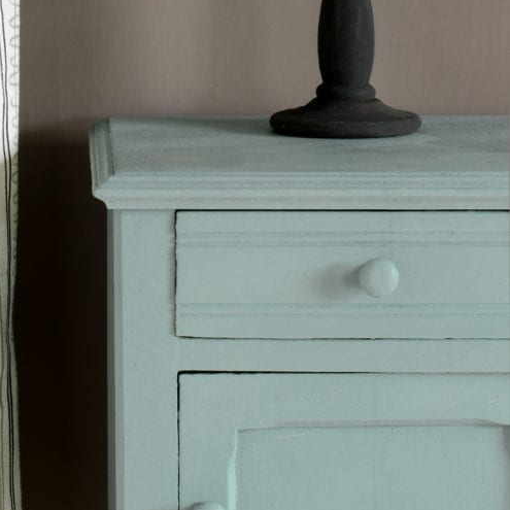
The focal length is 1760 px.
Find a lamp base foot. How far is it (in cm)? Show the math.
Pixel: (344, 120)
Opposite edges: (270, 120), (421, 122)
Apparent size = √((421 − 270)² + (122 − 120)²) = 151 px
True size ≈ 12.9 cm
Distance = focal length × true size ÷ apparent size = 1760 × 12.9 ÷ 151 = 150.4 cm
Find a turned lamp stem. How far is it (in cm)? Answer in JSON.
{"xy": [345, 44], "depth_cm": 150.5}
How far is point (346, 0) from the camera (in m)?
1.50
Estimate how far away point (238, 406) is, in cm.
139.0
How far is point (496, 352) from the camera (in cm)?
138.4
